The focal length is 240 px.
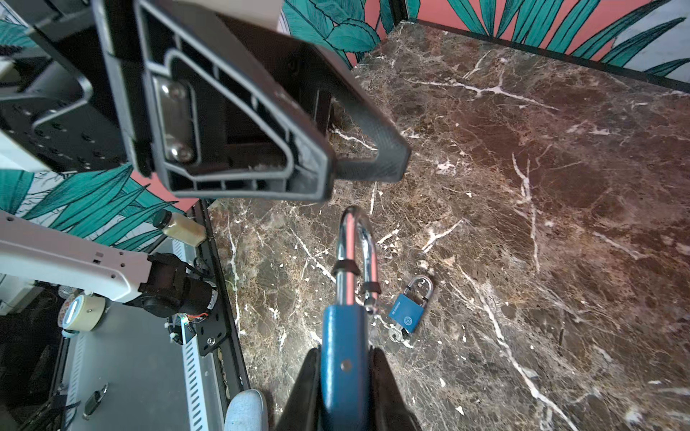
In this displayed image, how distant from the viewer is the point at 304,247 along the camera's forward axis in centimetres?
46.1

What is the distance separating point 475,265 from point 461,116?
0.257 metres

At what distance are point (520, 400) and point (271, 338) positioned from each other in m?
0.348

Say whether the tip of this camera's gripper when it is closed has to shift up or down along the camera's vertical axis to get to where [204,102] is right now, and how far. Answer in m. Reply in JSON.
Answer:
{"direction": "up", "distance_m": 0.093}

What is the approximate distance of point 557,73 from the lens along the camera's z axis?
383 millimetres

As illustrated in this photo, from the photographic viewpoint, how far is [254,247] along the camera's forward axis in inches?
20.55

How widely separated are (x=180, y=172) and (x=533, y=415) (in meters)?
0.360

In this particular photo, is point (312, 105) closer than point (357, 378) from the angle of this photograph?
No

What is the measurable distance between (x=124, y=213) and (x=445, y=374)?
0.789 meters

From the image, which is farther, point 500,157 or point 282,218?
point 282,218

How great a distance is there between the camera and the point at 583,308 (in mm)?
261

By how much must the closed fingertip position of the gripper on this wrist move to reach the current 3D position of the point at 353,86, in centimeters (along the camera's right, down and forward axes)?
(0.6, -10.8, 1.4)

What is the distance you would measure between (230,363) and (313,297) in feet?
0.617

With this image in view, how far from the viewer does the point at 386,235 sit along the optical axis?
398mm

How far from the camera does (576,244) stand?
0.286 meters

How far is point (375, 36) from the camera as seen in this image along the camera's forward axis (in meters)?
0.675

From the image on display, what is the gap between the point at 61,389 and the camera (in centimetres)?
60.9

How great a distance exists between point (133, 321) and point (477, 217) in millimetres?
785

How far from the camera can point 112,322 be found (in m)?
0.631

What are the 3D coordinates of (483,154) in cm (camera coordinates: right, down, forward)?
(22.3, -10.1, 38.2)

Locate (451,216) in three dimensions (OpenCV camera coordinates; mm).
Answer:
(166, -10, 364)

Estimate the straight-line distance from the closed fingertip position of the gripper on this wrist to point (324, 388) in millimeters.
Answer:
28

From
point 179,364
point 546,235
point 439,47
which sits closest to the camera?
point 546,235

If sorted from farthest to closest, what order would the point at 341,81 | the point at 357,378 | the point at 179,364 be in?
the point at 179,364 → the point at 341,81 → the point at 357,378

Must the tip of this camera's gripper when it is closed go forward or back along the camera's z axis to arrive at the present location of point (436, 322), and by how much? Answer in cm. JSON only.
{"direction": "forward", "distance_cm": 22.1}

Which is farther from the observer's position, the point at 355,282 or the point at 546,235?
the point at 546,235

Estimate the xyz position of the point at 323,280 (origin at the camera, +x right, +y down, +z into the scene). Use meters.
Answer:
(-0.031, 0.092, 0.414)
